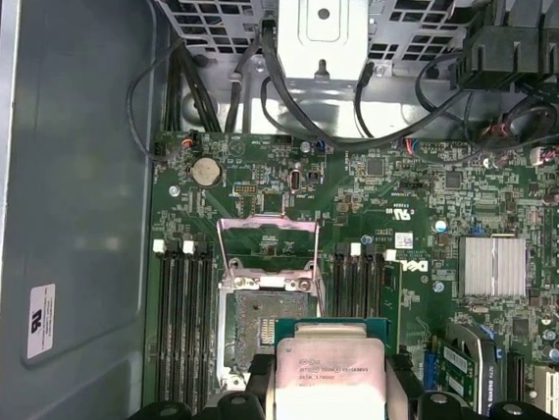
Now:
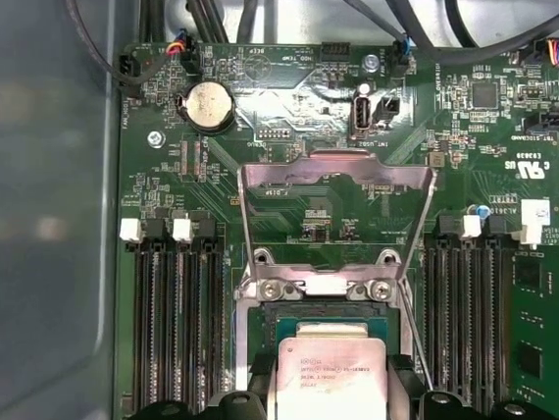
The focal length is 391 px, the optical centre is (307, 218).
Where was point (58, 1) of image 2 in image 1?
[125, 124]
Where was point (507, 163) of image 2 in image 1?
[387, 209]
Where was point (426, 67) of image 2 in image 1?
[339, 149]
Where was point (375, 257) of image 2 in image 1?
[303, 265]
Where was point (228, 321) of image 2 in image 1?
[214, 301]
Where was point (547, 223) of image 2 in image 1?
[411, 247]
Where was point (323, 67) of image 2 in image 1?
[276, 148]
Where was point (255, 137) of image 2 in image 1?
[233, 191]
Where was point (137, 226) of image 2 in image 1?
[163, 244]
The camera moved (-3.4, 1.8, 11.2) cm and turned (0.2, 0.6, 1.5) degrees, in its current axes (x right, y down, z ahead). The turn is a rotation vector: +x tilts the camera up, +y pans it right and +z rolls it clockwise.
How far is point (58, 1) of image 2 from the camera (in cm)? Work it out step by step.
Match in image 1: (125, 124)
Lens distortion: small
With the camera's turn undone = (125, 124) rotated by (-0.2, -0.6, -1.5) degrees = (118, 130)
Disparity in y = 130 - 1 = 129 px
Pixels from centre = 130 - 218 = -88 px
Depth = (focal length * move down - pixels from centre * move ahead) / disparity = (391 * 1.8 - (-88) * 11.2) / 129 = (703.8 - (-985.6)) / 129 = 1689.4 / 129 = 13.1 cm
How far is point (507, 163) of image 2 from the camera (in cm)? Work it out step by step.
Match in image 1: (387, 209)
Lens distortion: small
With the camera's turn undone = (387, 209) rotated by (-0.2, -0.6, -1.5) degrees = (382, 208)
Disparity in x = 382 - 507 = -125 px
Pixels from centre = 382 - 307 = 75 px
Depth = (focal length * move right - pixels from centre * move ahead) / disparity = (391 * (-3.4) - 75 * 11.2) / (-125) = (-1329.4 - 840) / (-125) = -2169.4 / (-125) = 17.4 cm
